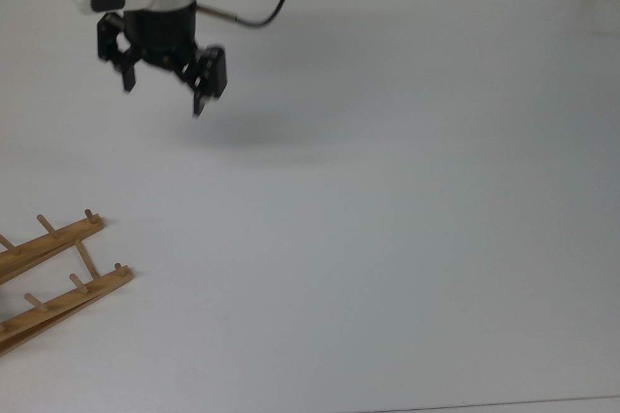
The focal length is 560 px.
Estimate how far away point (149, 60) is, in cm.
63.9
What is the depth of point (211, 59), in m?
0.604
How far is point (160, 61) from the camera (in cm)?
63.4
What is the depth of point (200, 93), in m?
0.652
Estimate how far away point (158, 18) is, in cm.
55.3
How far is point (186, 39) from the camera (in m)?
0.594
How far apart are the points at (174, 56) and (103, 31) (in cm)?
8.6
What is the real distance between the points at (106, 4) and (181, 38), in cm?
9.3
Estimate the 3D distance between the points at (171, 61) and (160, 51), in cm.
1.8
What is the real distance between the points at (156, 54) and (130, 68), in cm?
6.8
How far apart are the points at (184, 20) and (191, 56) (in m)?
0.052
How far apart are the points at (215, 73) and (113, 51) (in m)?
0.136
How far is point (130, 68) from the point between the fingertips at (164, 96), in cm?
5.3
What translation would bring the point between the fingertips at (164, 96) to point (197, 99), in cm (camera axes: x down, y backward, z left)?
0.8, 3.4, -4.5
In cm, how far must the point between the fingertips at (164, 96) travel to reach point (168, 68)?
6.8
